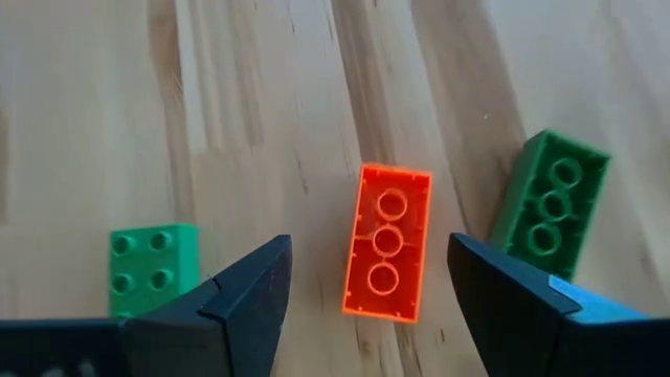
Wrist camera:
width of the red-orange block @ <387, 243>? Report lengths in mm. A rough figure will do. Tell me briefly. That'd be about 32mm.
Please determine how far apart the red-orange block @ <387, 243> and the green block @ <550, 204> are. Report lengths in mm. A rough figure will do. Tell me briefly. About 76mm, straight-line.
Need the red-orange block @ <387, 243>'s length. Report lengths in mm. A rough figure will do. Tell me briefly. Somewhere around 64mm.
